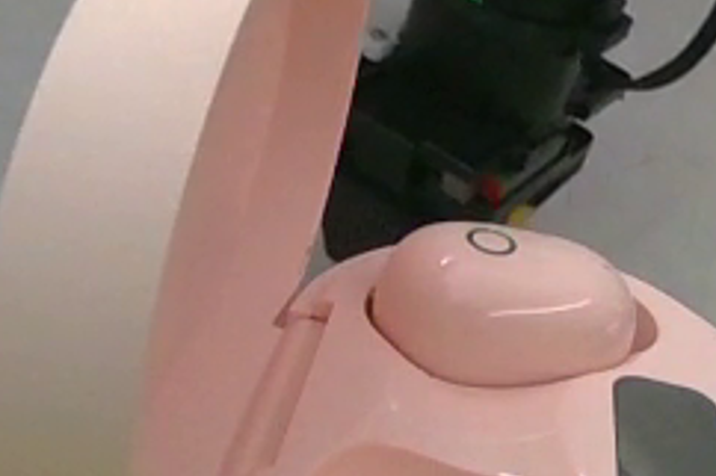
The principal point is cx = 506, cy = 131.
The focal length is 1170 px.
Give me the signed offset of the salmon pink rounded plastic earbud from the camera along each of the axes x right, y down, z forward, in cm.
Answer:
(0.0, 1.2, 8.4)
